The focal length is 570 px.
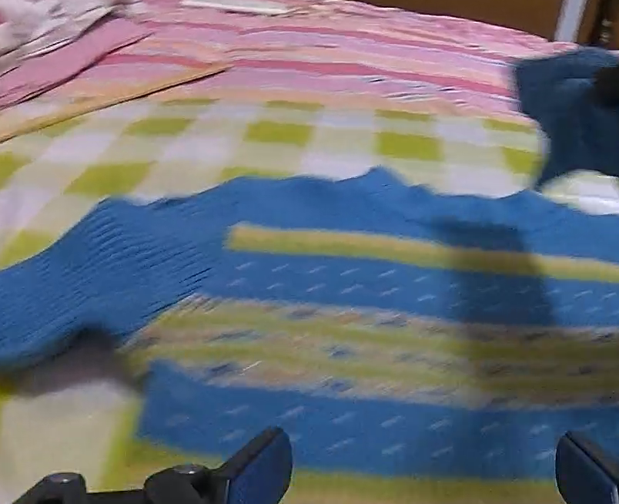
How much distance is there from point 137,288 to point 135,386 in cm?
5.0

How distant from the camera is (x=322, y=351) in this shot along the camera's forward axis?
0.873 feet

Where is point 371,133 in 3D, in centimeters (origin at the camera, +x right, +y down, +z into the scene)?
(5.4, -10.7, 51.2)

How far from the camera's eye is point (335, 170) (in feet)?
1.439

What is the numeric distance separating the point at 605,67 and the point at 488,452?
0.562ft

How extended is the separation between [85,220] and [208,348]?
0.110 meters

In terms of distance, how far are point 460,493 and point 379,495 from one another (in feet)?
0.106

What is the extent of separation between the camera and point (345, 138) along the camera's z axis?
0.498m

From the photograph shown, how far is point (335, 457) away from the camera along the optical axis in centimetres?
22.0

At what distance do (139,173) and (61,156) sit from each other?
0.090 m

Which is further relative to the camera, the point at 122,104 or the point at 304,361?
the point at 122,104

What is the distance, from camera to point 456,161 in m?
0.475

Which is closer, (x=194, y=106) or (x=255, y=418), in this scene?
(x=255, y=418)

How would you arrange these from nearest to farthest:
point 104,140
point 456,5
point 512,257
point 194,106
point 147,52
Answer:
point 512,257 < point 104,140 < point 194,106 < point 147,52 < point 456,5

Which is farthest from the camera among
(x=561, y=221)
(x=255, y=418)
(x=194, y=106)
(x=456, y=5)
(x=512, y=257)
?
(x=456, y=5)

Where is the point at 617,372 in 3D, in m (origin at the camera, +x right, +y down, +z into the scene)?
(0.157, 0.061, 0.260)

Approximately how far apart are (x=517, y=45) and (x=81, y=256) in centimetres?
96.2

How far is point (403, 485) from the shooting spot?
0.687 feet

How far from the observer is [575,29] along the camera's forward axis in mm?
2383

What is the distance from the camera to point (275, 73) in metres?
0.709

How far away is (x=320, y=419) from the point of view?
23.4 centimetres

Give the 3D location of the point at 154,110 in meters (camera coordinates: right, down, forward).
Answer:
(-0.160, -0.143, 0.557)
